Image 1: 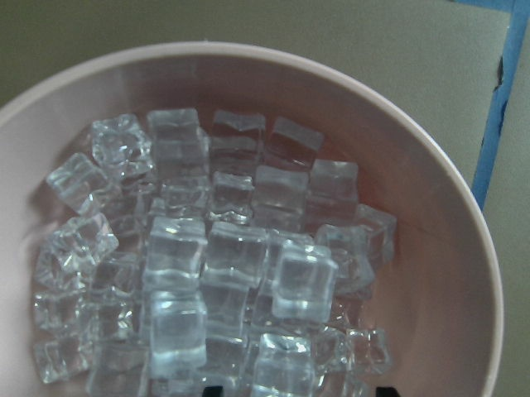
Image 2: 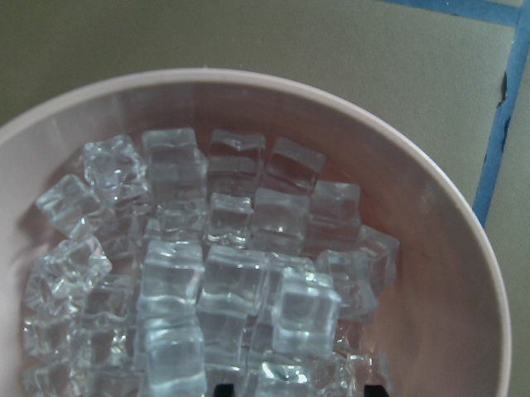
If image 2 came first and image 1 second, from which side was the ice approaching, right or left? right
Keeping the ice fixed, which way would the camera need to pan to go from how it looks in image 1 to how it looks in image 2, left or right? left
